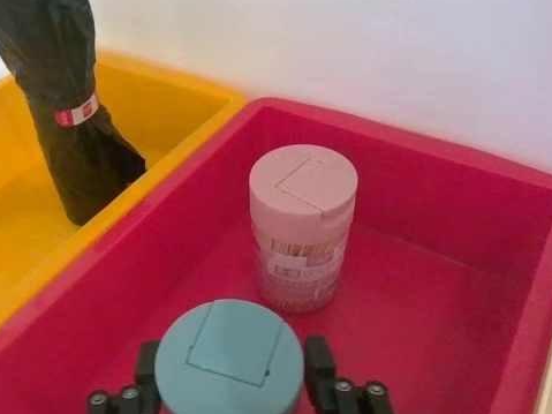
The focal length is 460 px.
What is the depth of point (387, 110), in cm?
25.9
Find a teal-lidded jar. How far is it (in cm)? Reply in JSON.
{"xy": [224, 367], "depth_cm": 15.0}
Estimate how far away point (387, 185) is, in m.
0.261
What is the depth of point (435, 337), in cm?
23.4
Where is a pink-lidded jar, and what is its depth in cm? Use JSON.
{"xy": [302, 223], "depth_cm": 19.8}
